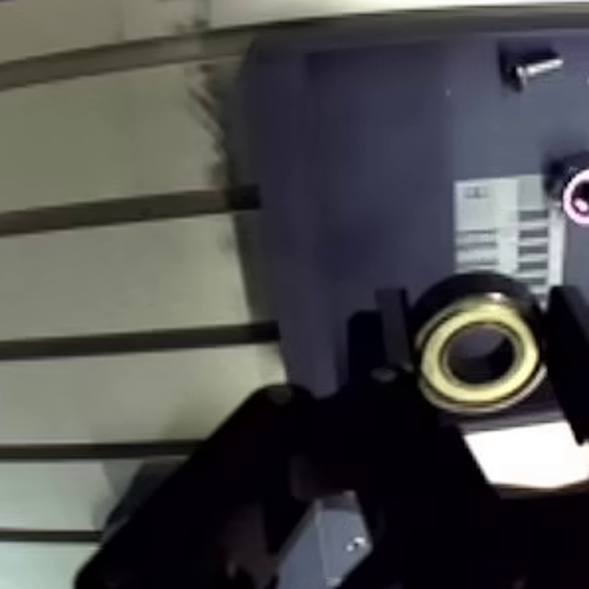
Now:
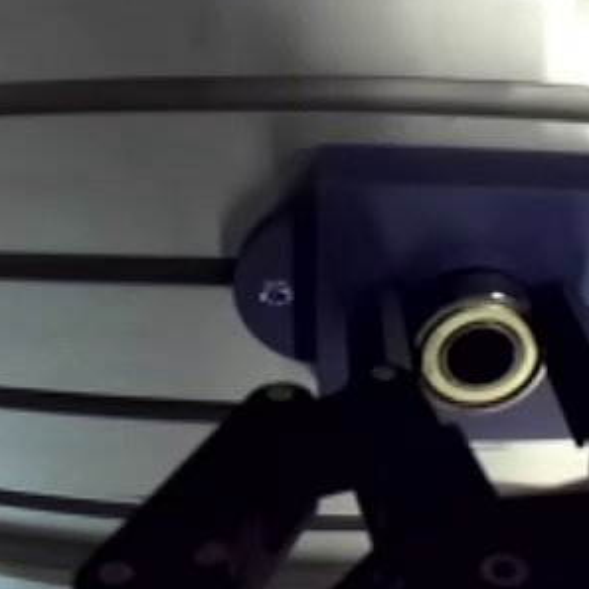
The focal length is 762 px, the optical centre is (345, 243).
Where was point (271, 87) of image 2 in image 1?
[98, 443]
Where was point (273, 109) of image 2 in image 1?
[101, 459]
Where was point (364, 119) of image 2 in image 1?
[154, 462]
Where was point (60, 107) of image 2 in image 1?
out of view
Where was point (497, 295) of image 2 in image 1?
moved
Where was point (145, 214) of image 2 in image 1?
[44, 511]
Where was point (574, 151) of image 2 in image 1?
hidden
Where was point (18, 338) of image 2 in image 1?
out of view
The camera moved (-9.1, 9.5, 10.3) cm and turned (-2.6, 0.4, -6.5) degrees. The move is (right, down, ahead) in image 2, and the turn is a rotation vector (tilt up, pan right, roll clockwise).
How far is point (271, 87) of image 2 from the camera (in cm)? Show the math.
Match in image 1: (98, 443)
Lens distortion: too large to triangulate
Depth by eye ≈ 18.6 cm
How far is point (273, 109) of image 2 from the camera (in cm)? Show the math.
Match in image 1: (101, 459)
Lens distortion: too large to triangulate
Depth by eye ≈ 18.4 cm
